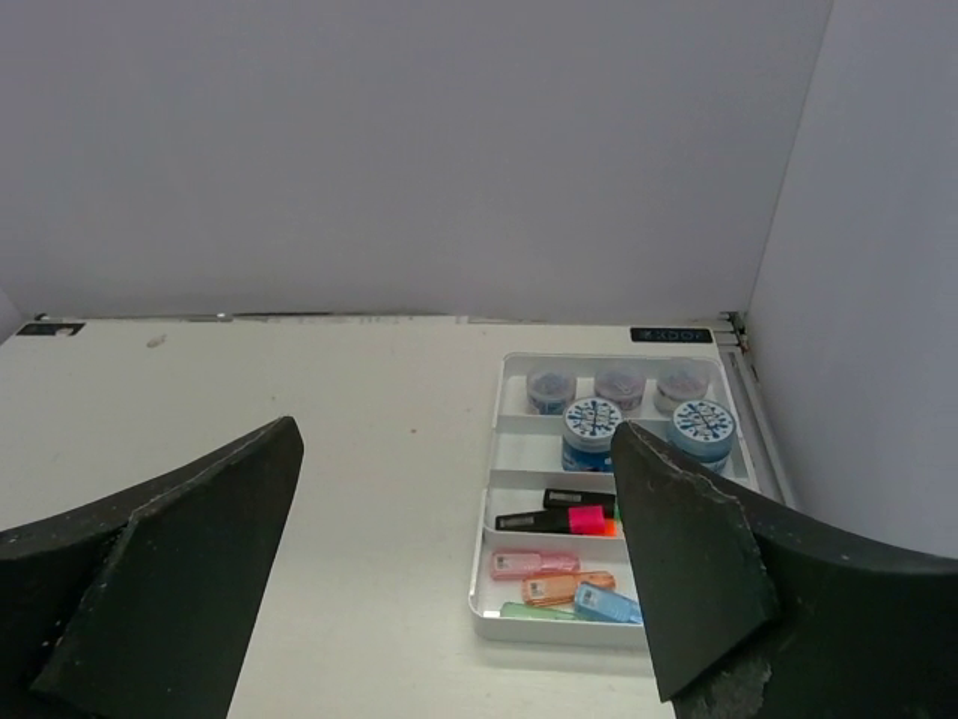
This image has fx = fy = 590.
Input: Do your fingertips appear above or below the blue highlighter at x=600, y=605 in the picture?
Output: In the picture, the fingertips are above the blue highlighter at x=600, y=605.
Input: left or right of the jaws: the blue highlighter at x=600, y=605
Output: Hmm, right.
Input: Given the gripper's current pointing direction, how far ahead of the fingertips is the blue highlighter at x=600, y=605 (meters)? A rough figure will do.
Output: 0.08 meters more.
